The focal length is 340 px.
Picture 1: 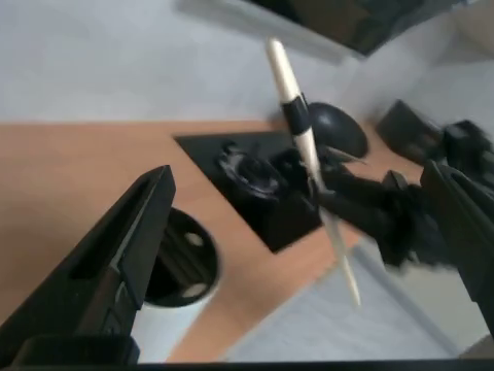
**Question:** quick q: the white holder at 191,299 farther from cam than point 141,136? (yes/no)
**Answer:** no

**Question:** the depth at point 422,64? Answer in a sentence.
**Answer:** In this image, the depth of point 422,64 is roughly 5.6 ft.

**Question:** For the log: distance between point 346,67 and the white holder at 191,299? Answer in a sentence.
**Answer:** The Euclidean distance from point 346,67 to the white holder at 191,299 measures 3.7 ft.

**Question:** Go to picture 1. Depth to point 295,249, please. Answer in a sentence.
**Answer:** The camera is separated from point 295,249 by 2.6 ft.

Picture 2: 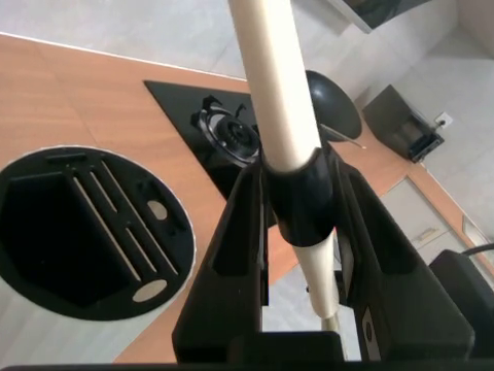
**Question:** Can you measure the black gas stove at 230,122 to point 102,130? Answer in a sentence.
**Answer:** Measured point to point, the black gas stove at 230,122 and point 102,130 are 0.8 ft apart.

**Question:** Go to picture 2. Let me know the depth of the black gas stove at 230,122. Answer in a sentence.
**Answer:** The black gas stove at 230,122 lies at roughly 2.3 ft from the camera.

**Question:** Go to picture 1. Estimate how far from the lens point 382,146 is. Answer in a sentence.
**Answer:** The z-distance from the camera to point 382,146 is 5.3 ft.

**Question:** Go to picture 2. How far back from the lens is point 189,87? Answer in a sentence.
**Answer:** The camera is separated from point 189,87 by 2.6 ft.

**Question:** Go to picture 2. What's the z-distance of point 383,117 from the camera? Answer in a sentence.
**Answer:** Point 383,117 sits 5.2 ft from the camera.

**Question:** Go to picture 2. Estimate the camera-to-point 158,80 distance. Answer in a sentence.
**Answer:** From where the picture was taken, point 158,80 is about 2.4 ft away.

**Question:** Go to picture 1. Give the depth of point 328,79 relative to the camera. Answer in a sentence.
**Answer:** Point 328,79 is at a depth of 4.0 ft.

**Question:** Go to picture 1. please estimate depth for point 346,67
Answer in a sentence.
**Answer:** Point 346,67 appears at a camera distance of 4.0 ft.

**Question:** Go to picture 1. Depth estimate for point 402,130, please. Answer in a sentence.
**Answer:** Relative to the camera, point 402,130 sits at a depth of 5.3 ft.

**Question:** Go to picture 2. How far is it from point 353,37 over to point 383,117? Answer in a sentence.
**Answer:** In the real scene, point 353,37 and point 383,117 are separated by 1.8 ft, point to point.

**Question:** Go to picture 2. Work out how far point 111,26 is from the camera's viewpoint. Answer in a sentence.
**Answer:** Seen from the camera, point 111,26 lies at a depth of 2.1 ft.

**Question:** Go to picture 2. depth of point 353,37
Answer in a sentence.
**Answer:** Seen from the camera, point 353,37 lies at a depth of 3.8 ft.

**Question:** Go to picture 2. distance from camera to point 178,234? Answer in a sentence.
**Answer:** The camera sees point 178,234 at a depth of 0.8 ft.

